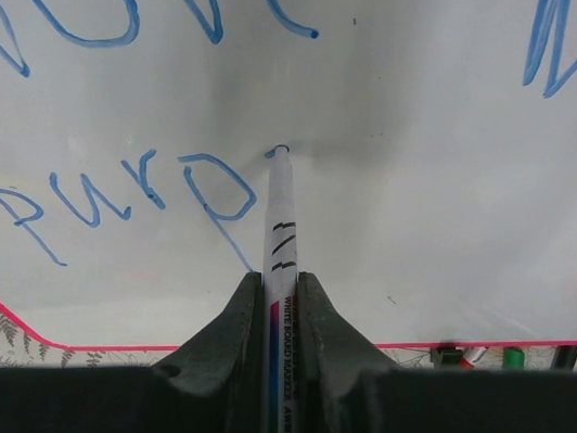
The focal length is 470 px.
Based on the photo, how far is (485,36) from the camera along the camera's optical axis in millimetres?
136

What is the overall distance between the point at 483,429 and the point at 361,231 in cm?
18.4

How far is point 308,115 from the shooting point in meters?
0.16

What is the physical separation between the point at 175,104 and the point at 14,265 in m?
0.15

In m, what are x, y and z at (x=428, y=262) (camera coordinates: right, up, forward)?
(0.071, -0.023, 0.236)

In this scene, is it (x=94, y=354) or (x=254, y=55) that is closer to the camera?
(x=254, y=55)

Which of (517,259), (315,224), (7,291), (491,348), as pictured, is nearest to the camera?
(315,224)

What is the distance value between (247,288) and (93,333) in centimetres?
22.7

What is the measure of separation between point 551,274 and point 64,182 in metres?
0.24

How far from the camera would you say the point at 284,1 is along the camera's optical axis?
0.421 ft

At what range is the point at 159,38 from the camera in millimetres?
137

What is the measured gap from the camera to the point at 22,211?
203 mm

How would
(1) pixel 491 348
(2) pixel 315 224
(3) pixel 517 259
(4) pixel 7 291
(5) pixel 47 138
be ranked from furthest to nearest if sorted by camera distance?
(1) pixel 491 348 > (4) pixel 7 291 > (3) pixel 517 259 > (2) pixel 315 224 > (5) pixel 47 138

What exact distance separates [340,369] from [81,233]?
0.584ft

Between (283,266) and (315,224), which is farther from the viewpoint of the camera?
(315,224)

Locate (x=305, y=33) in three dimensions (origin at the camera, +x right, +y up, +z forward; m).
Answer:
(0.005, 0.053, 0.136)

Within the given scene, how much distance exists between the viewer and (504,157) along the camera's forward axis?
17.5 cm

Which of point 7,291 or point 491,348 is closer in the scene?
point 7,291

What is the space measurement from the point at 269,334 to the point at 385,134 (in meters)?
0.09

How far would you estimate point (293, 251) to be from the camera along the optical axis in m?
0.14

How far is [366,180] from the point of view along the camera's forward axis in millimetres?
186

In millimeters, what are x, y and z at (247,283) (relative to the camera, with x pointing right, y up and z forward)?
(-11, -19, 129)

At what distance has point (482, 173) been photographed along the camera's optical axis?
0.18 metres
